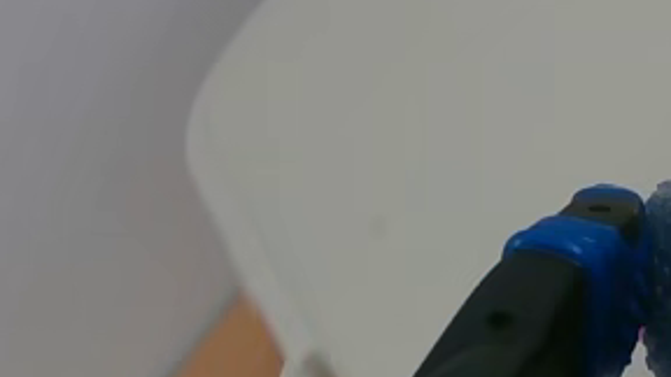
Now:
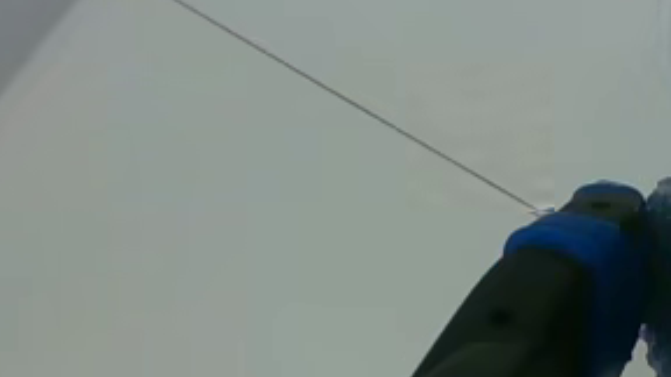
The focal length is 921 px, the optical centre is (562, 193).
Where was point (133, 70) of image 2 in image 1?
out of view
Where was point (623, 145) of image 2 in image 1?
out of view
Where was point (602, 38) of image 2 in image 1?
out of view
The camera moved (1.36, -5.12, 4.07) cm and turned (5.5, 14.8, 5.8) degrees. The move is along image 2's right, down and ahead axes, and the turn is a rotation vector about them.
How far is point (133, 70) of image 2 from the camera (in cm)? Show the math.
In image 1: out of view, so can't triangulate
Depth by eye: about 42.1 cm
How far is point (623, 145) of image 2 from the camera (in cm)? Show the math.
In image 1: out of view, so can't triangulate
Depth by eye: about 30.5 cm
